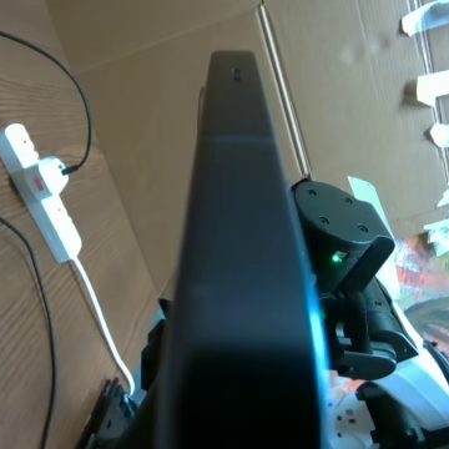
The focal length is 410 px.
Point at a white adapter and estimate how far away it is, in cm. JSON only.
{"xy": [40, 178], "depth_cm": 53.2}
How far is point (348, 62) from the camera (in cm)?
84.9
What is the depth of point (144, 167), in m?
0.952
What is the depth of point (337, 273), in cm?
24.8
